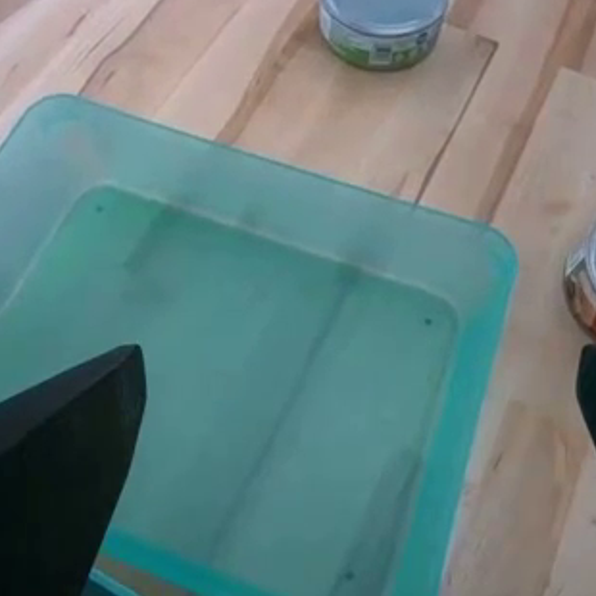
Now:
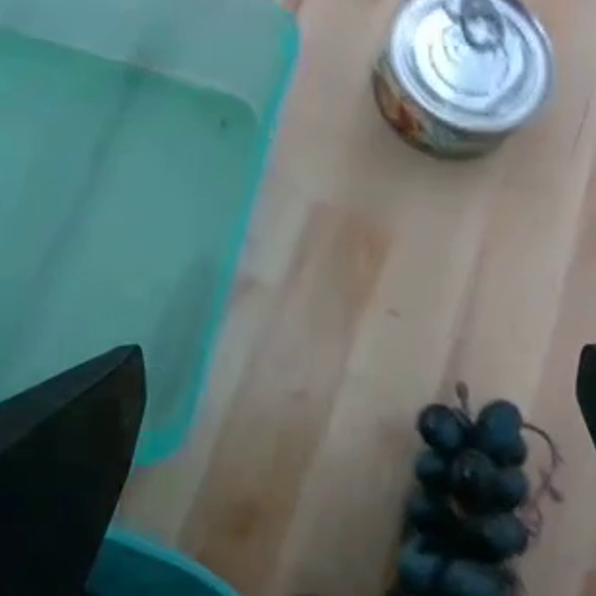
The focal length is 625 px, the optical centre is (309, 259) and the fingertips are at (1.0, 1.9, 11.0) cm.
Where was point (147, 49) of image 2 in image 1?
[359, 253]
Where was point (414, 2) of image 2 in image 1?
out of view
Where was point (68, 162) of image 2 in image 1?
[290, 348]
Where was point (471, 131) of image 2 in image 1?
out of view
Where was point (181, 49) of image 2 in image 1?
[390, 255]
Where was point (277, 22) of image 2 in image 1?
[493, 246]
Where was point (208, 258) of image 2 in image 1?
[412, 448]
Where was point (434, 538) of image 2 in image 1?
out of view
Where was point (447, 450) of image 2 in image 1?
out of view
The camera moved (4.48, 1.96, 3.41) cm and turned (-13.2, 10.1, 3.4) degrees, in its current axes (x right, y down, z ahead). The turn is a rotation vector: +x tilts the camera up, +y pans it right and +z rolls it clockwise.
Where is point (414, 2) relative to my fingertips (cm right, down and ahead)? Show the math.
In image 1: out of view, so can't triangulate
Depth ≈ 30.4 cm
Right of the camera = (x - centre x) × depth / focal length = (414 - 309) × 30.4 / 625 = 5.1 cm
Down from the camera = (y - centre y) × depth / focal length = (2 - 259) × 30.4 / 625 = -12.5 cm
From the fingertips = (right, down, depth) - fingertips = (5.1, -12.5, 30.4) - (1.0, 1.9, 11.0) = (4.1, -14.4, 19.4) cm
Between the fingers? no
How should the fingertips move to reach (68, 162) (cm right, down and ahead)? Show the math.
In image 1: (290, 348)
Lens distortion: small
Without the rotation = (290, 348) rotated by (13.2, -10.1, -3.4) degrees = (179, 208)
Parallax in x = 179 - 68 = 111 px
Pixels from centre = 179 - 309 = -130 px
Depth = (focal length × move right - pixels from centre × move ahead) / parallax = (625 × 4.48 - (-130) × 3.41) / 111 = (2800 - (-443.3)) / 111 = 3243.3 / 111 = 29.2 cm
Right of the camera = (x - centre x) × depth / focal length = (68 - 309) × 29.2 / 625 = -11.3 cm
Down from the camera = (y - centre y) × depth / focal length = (162 - 259) × 29.2 / 625 = -4.5 cm
From the fingertips = (right, down, depth) - fingertips = (-11.3, -4.5, 29.2) - (1.0, 1.9, 11.0) = (-12.3, -6.4, 18.2) cm
Between the fingers? no
